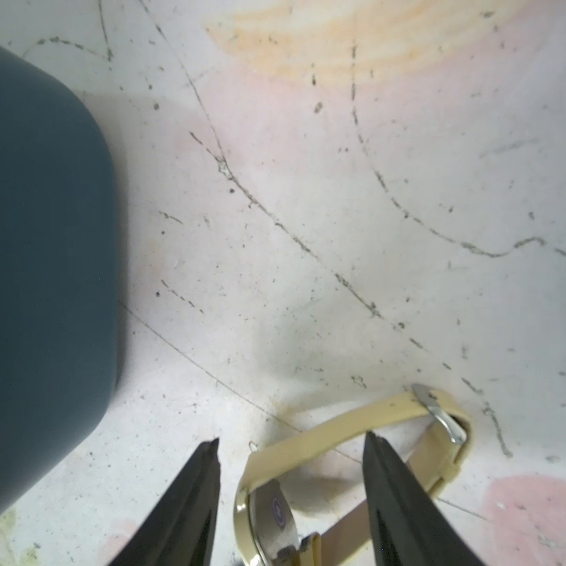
need to line up on the beige watch at [266, 535], how much each way
[cm] Digits only. Count right and up as positive. [-0.7, -2.5]
